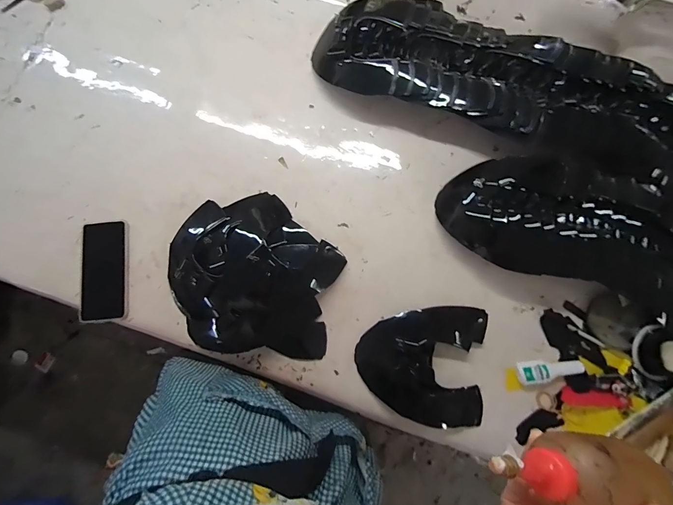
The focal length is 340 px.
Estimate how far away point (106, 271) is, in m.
0.55
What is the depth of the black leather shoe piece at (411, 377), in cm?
51.1
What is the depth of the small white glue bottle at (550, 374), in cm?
51.0
